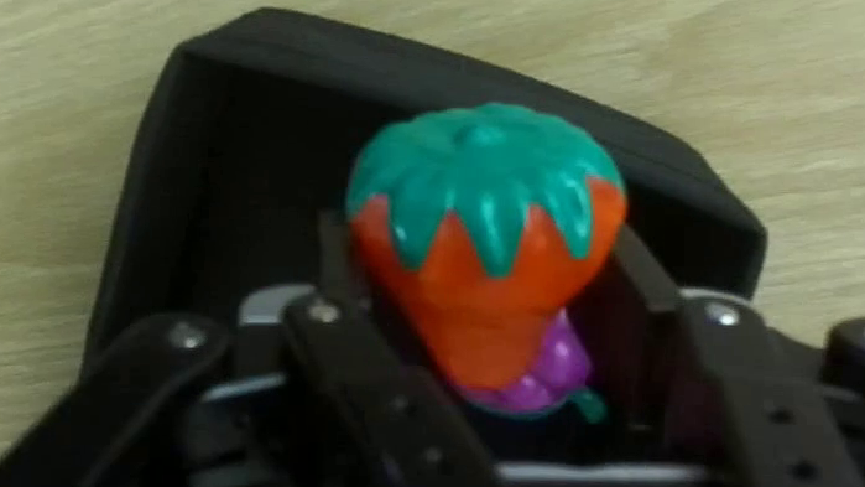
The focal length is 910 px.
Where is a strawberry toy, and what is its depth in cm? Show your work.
Location: (488, 206)
Edge pixels: (349, 219), (593, 279)
Size in pixels = sqrt((593 - 349)**2 + (279 - 219)**2) = 251 px
True size ~ 4.0 cm
Distance from the camera = focal length * true size / size in pixels = 910 * 4.0 / 251 = 14.5 cm
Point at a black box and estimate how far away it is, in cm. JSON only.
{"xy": [309, 35], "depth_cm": 22.9}
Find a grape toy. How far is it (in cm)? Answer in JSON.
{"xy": [548, 362], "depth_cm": 15.8}
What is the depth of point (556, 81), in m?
0.25
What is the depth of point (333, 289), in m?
0.14
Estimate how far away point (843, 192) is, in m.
0.24
